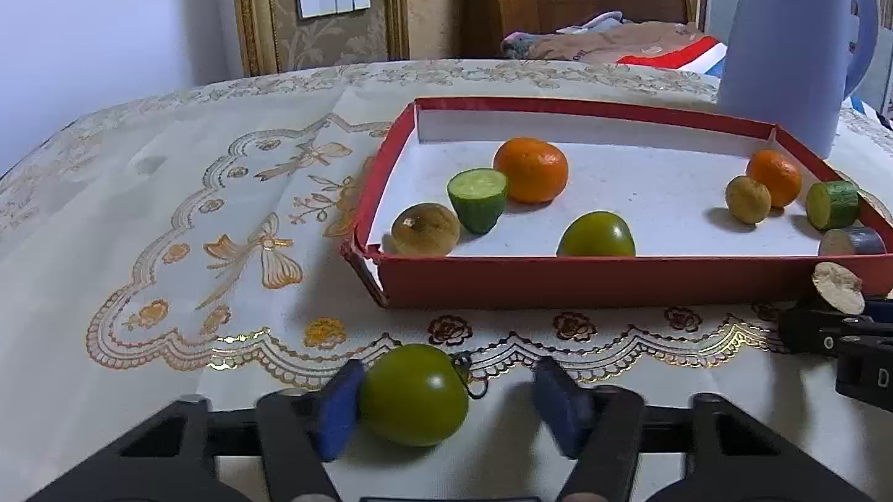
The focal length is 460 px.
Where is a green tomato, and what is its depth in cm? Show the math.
Pixel: (411, 398)
Endpoints: (414, 344), (414, 446)
Span in the image = 446 - 344 = 102 px
True span ≈ 3.2 cm
Distance from the camera = focal length * true span / span in the image = 460 * 3.2 / 102 = 14.4 cm
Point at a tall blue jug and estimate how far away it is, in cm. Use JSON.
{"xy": [789, 68], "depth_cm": 33.5}
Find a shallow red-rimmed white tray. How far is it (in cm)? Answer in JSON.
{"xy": [658, 166], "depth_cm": 31.1}
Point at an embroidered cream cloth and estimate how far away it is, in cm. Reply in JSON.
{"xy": [157, 256], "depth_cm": 23.5}
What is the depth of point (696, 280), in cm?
18.2
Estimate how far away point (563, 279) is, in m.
0.182
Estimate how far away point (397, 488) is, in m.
0.133
